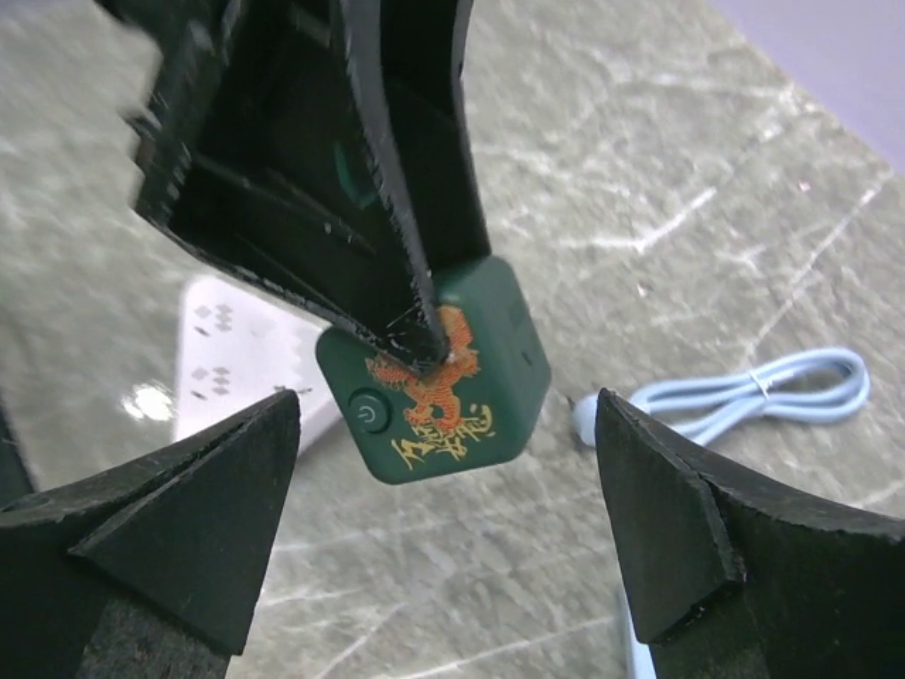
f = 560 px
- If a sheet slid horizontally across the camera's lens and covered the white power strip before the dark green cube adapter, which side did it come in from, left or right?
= left
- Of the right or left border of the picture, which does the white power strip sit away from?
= right
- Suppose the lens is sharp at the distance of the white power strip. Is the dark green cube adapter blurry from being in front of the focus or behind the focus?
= in front of the focus
